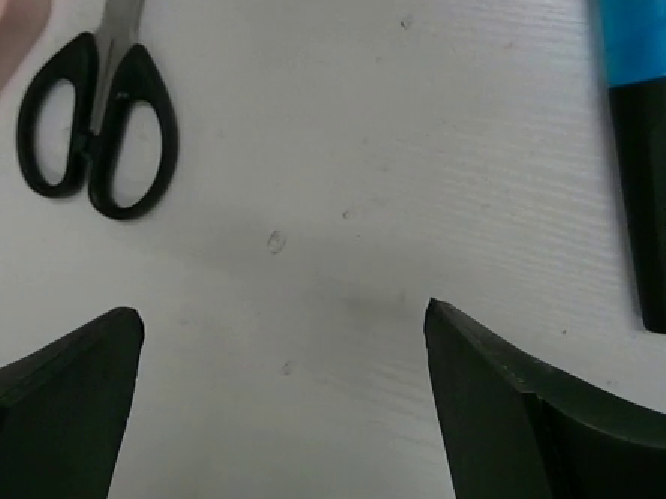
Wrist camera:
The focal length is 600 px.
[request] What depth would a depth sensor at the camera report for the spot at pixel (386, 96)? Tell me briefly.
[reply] That's 191 mm.
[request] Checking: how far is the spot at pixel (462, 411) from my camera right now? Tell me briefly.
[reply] 117 mm or so.
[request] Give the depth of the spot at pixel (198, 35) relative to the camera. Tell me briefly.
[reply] It's about 200 mm away.
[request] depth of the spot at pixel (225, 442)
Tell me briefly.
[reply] Approximately 225 mm.
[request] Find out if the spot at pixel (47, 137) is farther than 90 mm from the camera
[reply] Yes
